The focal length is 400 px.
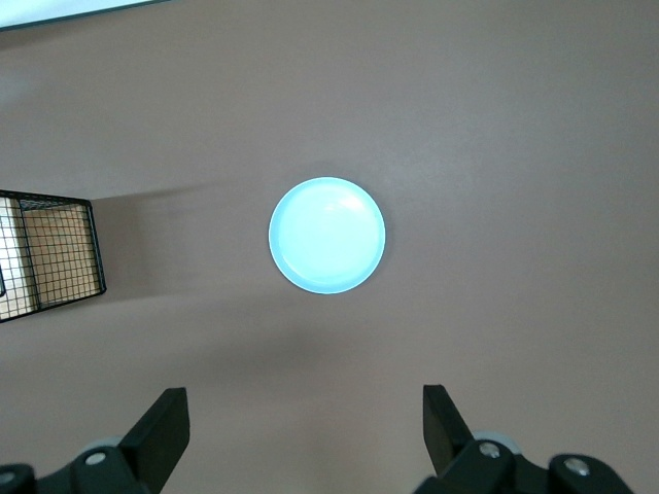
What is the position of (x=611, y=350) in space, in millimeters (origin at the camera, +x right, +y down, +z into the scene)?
(449, 164, 636)

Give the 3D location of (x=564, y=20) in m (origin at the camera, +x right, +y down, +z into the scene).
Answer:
(0.356, -0.350, 0.604)

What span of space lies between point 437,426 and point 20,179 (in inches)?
30.94

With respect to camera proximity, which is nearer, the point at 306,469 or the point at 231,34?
the point at 231,34

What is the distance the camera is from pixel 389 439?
66.1 cm

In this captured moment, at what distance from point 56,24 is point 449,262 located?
0.741m

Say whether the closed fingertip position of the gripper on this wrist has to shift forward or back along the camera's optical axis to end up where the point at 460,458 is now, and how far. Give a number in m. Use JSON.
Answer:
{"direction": "back", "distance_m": 0.061}

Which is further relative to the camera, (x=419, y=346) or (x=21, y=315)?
(x=419, y=346)

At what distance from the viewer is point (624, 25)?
600mm

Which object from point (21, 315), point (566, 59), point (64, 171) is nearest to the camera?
point (21, 315)

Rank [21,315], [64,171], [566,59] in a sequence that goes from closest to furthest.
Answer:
[21,315], [566,59], [64,171]

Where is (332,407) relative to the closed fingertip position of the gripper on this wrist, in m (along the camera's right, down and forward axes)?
(0.011, 0.204, 0.497)

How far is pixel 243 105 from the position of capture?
0.634 meters

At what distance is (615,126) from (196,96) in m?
0.659

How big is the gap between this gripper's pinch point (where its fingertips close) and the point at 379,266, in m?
0.488

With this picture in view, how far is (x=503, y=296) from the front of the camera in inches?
25.09

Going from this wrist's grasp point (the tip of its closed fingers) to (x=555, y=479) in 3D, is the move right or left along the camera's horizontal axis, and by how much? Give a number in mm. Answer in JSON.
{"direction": "right", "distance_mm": 64}

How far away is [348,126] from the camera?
0.630 metres

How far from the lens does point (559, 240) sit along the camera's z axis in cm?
62.7

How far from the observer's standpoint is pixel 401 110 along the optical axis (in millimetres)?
624

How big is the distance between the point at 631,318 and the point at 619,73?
383 mm

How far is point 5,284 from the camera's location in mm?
499

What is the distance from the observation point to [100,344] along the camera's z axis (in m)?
0.670

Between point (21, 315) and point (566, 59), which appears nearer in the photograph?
point (21, 315)

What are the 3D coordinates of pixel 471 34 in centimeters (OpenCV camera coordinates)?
(21.5, -33.2, 61.1)

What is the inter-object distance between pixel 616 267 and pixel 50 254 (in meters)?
0.861

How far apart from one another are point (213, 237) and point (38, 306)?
251mm
